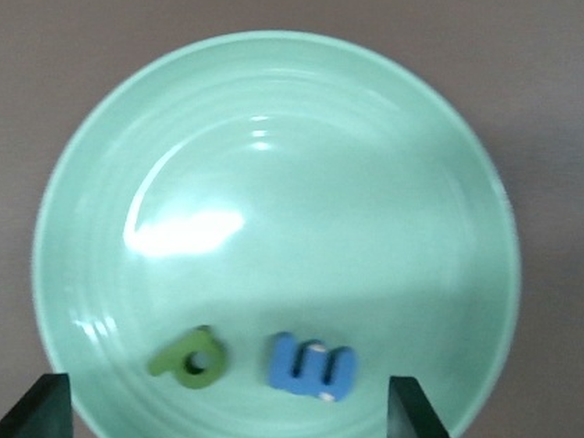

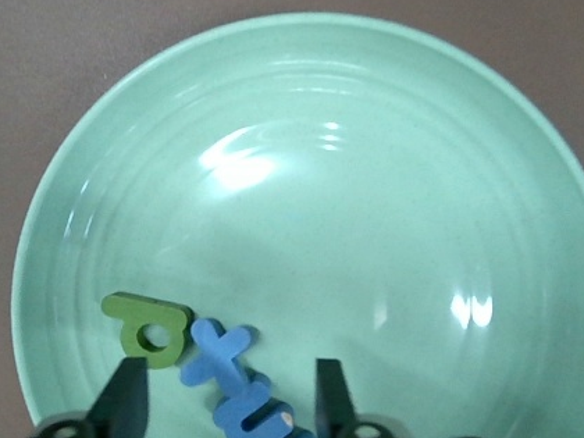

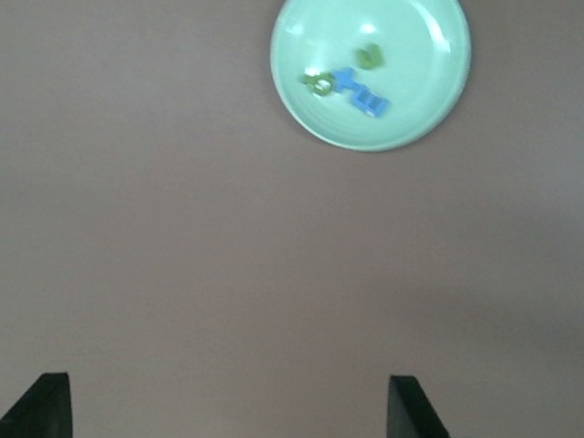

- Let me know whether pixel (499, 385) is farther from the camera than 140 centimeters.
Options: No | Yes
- No
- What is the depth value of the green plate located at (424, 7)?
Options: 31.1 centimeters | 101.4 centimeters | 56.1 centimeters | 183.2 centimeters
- 56.1 centimeters
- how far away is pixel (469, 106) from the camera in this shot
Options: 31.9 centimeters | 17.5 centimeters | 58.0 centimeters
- 58.0 centimeters
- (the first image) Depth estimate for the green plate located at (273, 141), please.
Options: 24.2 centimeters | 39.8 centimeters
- 24.2 centimeters
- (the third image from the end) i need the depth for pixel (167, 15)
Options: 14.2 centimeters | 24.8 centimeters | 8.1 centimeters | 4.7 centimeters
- 24.8 centimeters
